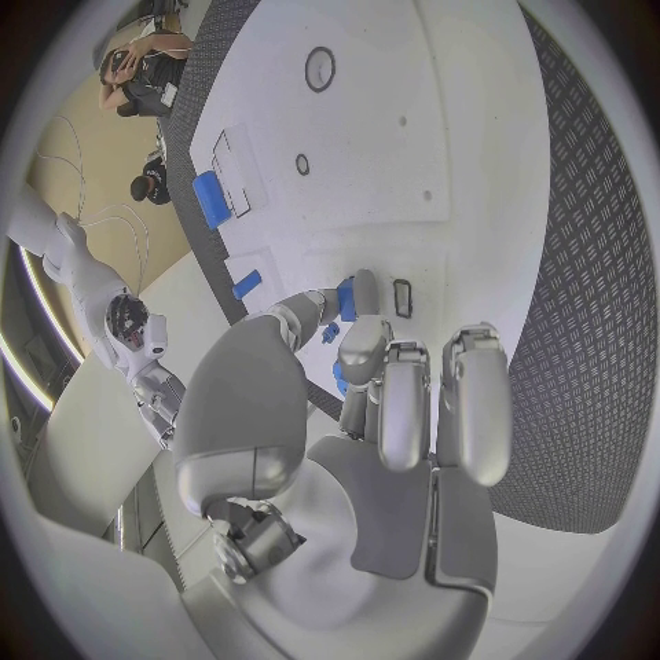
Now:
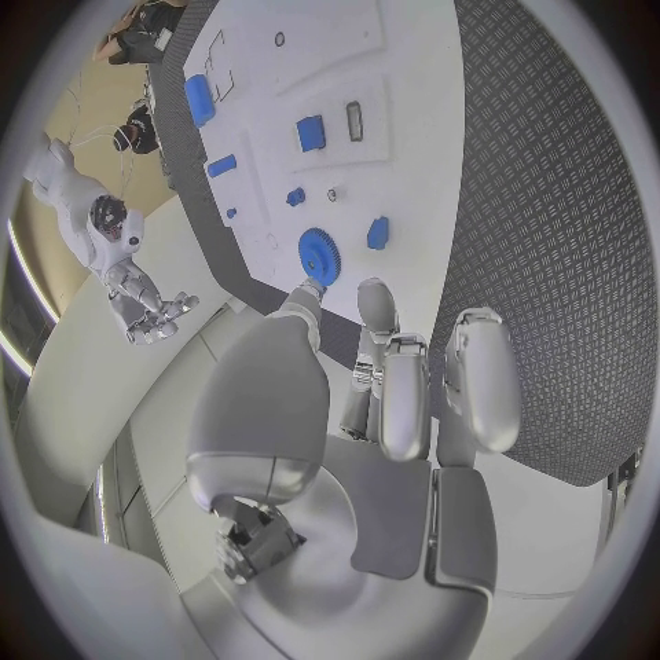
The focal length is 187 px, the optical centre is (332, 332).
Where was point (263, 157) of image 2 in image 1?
[291, 282]
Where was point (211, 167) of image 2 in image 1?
[234, 287]
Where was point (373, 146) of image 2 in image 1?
[421, 326]
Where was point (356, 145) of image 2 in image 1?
[403, 319]
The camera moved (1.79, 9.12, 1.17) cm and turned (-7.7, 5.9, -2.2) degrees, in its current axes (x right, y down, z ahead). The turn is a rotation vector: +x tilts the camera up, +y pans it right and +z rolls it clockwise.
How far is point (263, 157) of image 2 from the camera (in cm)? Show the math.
Same point in image 1: (291, 282)
Lens distortion: too large to triangulate
Depth ~ 17.2 cm
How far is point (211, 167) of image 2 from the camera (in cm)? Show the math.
Same point in image 1: (234, 287)
Lens distortion: too large to triangulate
Depth ~ 16.7 cm
